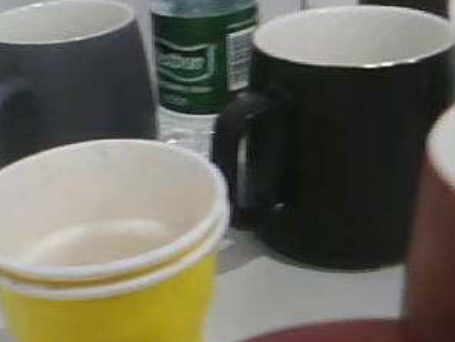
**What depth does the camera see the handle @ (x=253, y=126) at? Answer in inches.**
11.8 in

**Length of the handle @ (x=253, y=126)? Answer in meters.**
0.051 m

